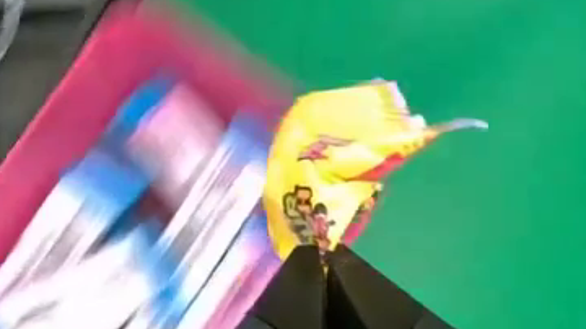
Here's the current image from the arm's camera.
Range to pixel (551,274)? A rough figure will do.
Somewhere near 28 centimetres.
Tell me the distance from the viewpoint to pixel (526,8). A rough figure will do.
Looks like 30 centimetres.
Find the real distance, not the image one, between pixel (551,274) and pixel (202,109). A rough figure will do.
I get 20 centimetres.
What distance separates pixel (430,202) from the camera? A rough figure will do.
28 centimetres from the camera.
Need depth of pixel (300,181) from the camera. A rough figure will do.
Close to 12 centimetres.
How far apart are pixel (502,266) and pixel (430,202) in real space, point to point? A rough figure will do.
roughly 5 centimetres
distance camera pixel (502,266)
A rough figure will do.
Looks like 28 centimetres.
